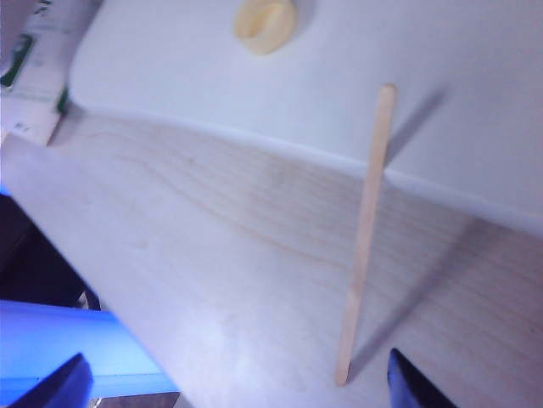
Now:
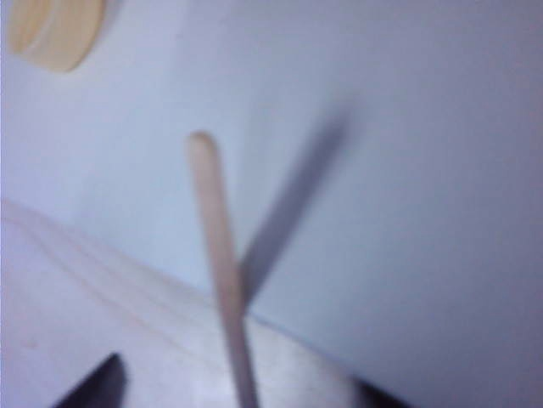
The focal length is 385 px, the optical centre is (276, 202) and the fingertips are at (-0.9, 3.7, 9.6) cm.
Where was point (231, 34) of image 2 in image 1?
[378, 48]
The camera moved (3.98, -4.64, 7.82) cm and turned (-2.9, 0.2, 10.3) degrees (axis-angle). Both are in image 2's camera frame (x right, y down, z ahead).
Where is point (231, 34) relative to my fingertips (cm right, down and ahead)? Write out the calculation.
In image 1: (378, 48)
Lens distortion: small
Without the rotation = (378, 48) rotated by (2.9, -0.2, -10.3) degrees = (347, 9)
Shift in x = 347 - 231 = 116 px
Pixels from centre = 347 - 276 = 71 px
Depth = (focal length * move right - pixels from centre * move ahead) / shift = (385 * 3.98 - 71 * 7.82) / 116 = (1532.3 - 555.22) / 116 = 977.08 / 116 = 8.4 cm
Right of the camera = (x - centre x) * depth / focal length = (231 - 276) * 8.4 / 385 = -1.0 cm
Down from the camera = (y - centre y) * depth / focal length = (34 - 202) * 8.4 / 385 = -3.7 cm
From the fingertips = (right, down, depth) - fingertips = (-1.0, -3.7, 8.4) - (-0.9, 3.7, 9.6) = (-0.1, -7.4, -1.2) cm
Between the fingers? no
